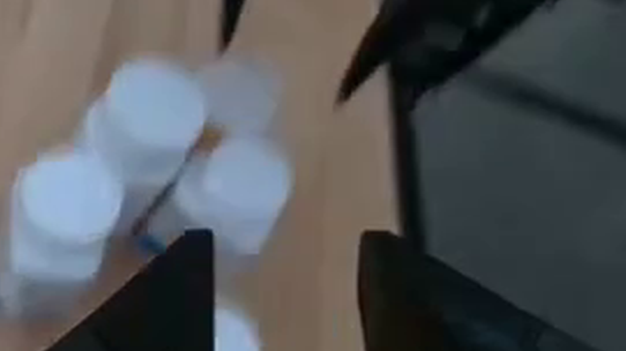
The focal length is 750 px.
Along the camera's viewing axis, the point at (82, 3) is 43.2 cm out.
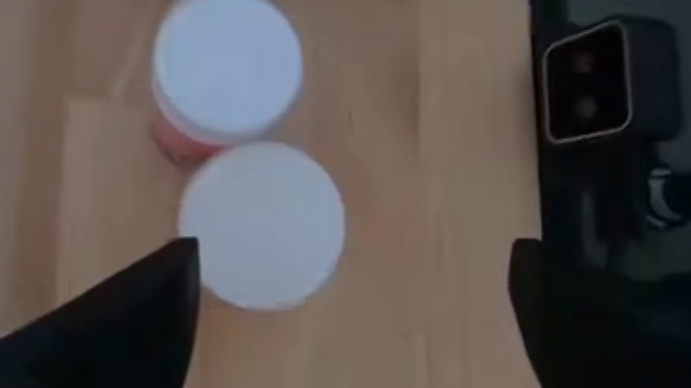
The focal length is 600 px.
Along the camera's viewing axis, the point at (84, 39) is 21.2 cm out.
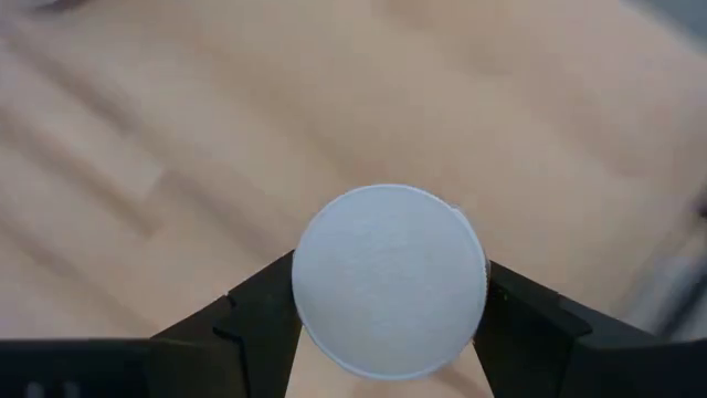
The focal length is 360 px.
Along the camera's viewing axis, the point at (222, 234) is 34.7 cm out.
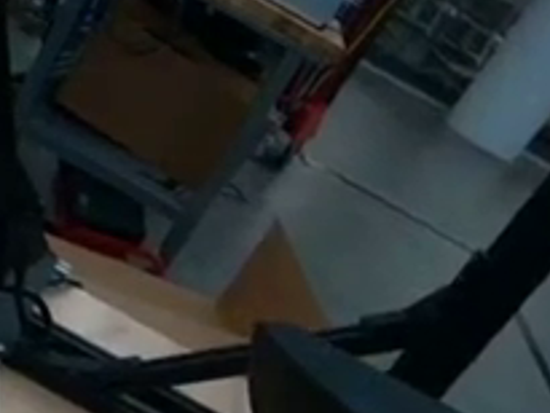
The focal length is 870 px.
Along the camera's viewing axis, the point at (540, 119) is 621.3 cm out.
